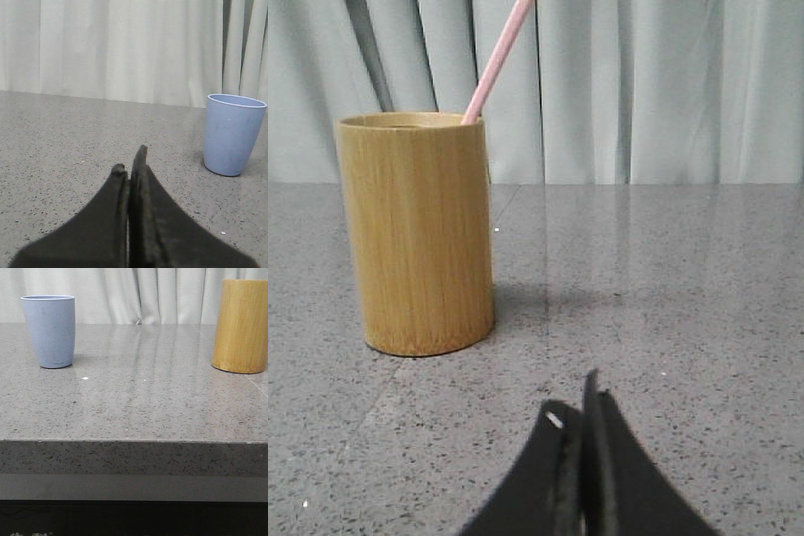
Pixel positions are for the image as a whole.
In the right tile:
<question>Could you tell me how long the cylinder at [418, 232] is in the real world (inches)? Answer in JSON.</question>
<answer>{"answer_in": 6}</answer>
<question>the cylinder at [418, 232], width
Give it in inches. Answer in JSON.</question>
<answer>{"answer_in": 3}</answer>
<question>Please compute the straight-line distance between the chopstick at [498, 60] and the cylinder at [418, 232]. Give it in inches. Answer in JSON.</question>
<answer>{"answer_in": 4}</answer>
